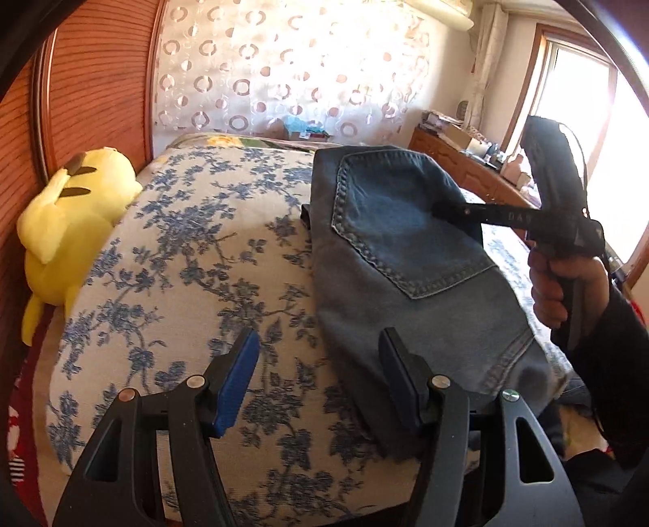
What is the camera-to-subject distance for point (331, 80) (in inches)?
60.36

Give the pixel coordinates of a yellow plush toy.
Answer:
(69, 227)

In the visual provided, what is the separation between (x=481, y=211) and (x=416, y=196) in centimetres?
5.7

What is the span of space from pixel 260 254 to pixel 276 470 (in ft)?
0.509

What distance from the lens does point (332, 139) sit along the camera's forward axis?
6.173ft

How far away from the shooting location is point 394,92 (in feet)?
5.319

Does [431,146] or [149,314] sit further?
[431,146]

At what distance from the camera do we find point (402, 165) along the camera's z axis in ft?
0.631

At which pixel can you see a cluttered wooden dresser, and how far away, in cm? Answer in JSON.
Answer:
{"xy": [467, 162], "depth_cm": 144.3}

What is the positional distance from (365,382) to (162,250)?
0.176 m

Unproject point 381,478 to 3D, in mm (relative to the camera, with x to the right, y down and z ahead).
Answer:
(33, 108, 96)

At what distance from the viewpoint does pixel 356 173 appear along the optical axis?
17.7cm

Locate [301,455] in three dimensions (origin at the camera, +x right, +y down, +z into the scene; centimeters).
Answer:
(-0.9, 9.1, 10.1)

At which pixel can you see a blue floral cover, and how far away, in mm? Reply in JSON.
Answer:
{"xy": [195, 260], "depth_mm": 177}

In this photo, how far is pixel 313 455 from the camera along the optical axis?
103mm

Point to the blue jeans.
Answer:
(406, 260)

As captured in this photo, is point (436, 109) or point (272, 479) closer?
point (272, 479)

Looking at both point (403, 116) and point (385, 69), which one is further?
point (403, 116)

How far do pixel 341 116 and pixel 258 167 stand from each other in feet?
6.114

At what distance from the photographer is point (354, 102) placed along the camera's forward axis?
5.536 feet

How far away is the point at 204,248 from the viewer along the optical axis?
18.8cm
